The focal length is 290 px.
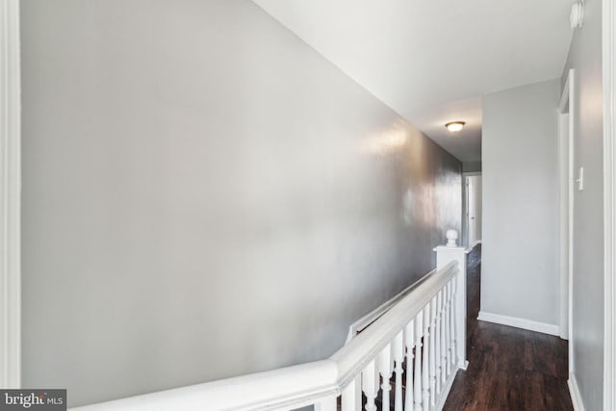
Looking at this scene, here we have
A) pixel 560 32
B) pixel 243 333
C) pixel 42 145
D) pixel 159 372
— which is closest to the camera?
pixel 42 145

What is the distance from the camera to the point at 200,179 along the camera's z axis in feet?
4.48

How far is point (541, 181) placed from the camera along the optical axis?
275cm

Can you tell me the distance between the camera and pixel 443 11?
1.75 metres

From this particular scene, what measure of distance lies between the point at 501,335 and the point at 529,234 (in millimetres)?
977

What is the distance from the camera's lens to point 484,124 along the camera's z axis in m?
3.06

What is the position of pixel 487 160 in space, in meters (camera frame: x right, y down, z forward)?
(1.84, -0.46, 3.02)

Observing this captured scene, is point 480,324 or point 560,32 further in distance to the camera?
point 480,324

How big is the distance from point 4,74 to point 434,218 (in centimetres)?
551

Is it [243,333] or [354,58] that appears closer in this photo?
[243,333]

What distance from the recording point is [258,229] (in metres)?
1.66

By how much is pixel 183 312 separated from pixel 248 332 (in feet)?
1.40

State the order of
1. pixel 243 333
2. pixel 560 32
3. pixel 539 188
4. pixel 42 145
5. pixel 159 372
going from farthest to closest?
pixel 539 188 → pixel 560 32 → pixel 243 333 → pixel 159 372 → pixel 42 145

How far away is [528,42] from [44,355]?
3143 mm

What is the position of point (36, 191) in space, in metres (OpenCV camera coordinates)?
(-0.83, -0.04, 0.90)

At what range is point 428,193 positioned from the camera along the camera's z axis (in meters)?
4.95

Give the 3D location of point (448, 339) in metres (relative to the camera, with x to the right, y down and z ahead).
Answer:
(0.87, 0.84, 1.84)

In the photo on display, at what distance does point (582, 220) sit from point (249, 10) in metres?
2.16

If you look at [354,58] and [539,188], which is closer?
[354,58]

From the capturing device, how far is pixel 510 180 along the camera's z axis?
291 centimetres

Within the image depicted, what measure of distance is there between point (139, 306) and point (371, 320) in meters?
2.25

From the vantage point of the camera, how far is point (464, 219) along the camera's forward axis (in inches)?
306

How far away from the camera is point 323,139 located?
226 centimetres
